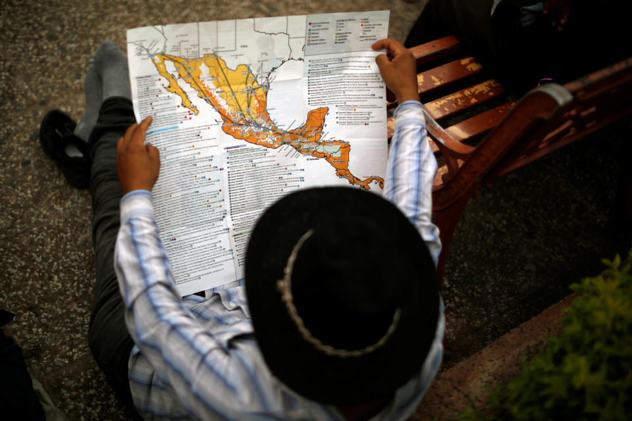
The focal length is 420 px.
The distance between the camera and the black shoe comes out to 1164 mm.
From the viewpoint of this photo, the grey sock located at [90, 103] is 1168 mm away.
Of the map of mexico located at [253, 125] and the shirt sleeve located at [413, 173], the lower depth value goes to the shirt sleeve.
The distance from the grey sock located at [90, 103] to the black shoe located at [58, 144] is 145 mm.
